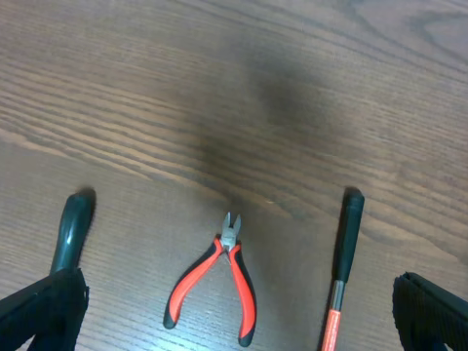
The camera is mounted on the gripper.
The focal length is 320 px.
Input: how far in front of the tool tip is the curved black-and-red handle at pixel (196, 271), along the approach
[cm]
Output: Close to 13.5 cm.
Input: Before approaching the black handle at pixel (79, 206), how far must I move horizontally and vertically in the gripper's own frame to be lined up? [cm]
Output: Go 13.8 cm to the left and 6.9 cm down.
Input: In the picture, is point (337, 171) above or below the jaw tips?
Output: Point (337, 171) appears above the jaw tips in the picture.
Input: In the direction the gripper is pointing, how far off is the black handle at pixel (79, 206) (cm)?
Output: I'd say 15.8 cm.
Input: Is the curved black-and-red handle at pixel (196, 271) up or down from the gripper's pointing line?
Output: Go down.
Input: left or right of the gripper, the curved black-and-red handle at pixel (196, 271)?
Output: Left, as far as I can tell.
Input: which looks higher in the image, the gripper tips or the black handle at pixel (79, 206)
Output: The black handle at pixel (79, 206) is higher in the image.
